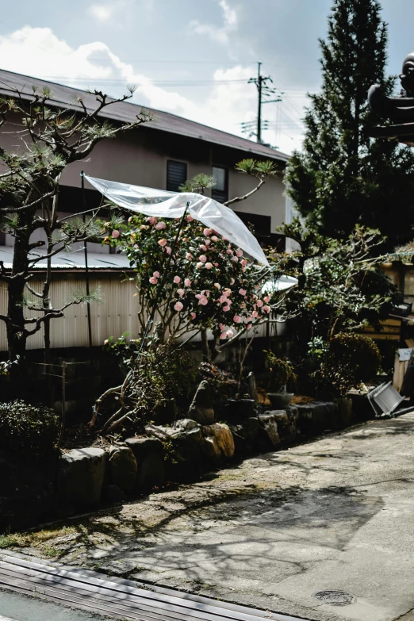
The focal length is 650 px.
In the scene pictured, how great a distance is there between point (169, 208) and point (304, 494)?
4.06 m

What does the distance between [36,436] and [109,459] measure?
3.55 feet

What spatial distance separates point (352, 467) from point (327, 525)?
107 inches

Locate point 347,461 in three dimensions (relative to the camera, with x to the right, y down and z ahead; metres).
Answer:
(2.10, 2.26, 9.73)

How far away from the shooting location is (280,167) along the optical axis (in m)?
22.7

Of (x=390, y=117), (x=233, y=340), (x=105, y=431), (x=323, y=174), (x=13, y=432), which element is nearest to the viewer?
(x=390, y=117)

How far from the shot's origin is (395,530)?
21.4 feet

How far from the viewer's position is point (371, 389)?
14.8m

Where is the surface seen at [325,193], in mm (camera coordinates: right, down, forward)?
(3572, -3536, 19672)

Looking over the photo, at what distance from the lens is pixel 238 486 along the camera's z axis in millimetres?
8422

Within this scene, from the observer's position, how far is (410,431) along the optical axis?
39.0 feet

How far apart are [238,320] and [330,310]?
5.62 metres

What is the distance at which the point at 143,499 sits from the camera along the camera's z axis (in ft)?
26.0

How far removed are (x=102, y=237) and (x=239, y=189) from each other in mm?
12966

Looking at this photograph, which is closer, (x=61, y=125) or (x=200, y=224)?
(x=61, y=125)

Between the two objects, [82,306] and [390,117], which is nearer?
[390,117]

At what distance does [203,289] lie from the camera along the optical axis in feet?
29.6

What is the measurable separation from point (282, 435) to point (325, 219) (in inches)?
405

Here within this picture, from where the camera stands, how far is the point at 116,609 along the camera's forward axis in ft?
15.7

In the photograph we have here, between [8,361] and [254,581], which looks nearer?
[254,581]

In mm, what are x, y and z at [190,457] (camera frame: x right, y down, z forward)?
(-220, 1984, 8828)

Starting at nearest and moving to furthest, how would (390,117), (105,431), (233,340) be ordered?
1. (390,117)
2. (105,431)
3. (233,340)

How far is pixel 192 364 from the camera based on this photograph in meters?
10.1
